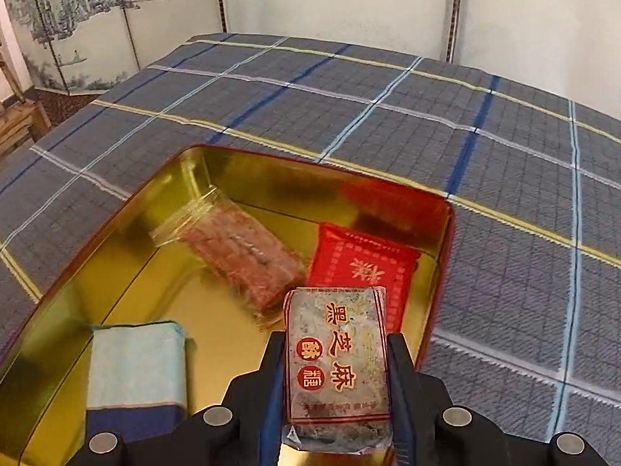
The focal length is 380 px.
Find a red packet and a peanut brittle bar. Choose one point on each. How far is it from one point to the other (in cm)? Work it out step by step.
Red packet: at (364, 259), depth ≈ 20.7 cm
Peanut brittle bar: at (237, 252), depth ≈ 21.2 cm
Offset in the image plane ≈ 7.1 cm
Depth offset = 21.2 − 20.7 = 0.5 cm
Distance = √(offset in the image plane² + depth offset²) = √(7.1² + 0.5²) = 7.1 cm
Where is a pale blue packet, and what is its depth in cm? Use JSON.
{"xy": [137, 368], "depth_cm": 16.6}
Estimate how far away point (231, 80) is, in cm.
42.2
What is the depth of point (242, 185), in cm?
24.8
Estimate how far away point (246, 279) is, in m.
0.202
